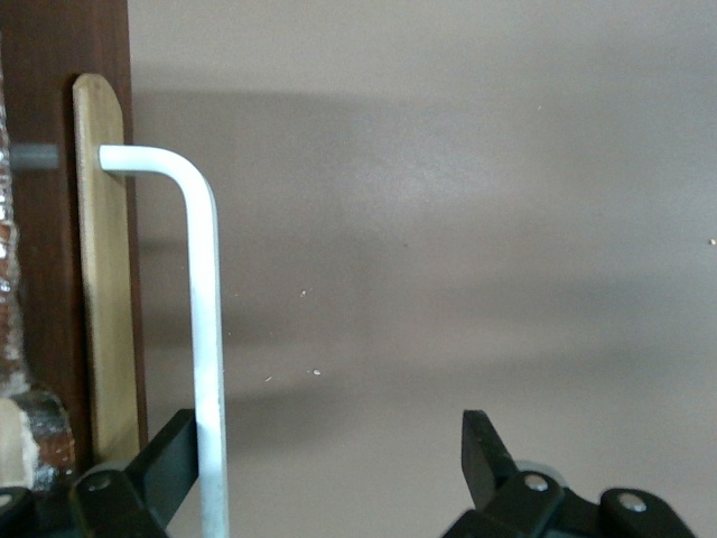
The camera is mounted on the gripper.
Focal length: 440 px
**Question:** In gripper coordinates, how is the white handle offset from the fingertips? A rough figure will do. Reply in plain English.
**Answer:** To get to the white handle: 7 cm to the left, 10 cm up and 2 cm back.

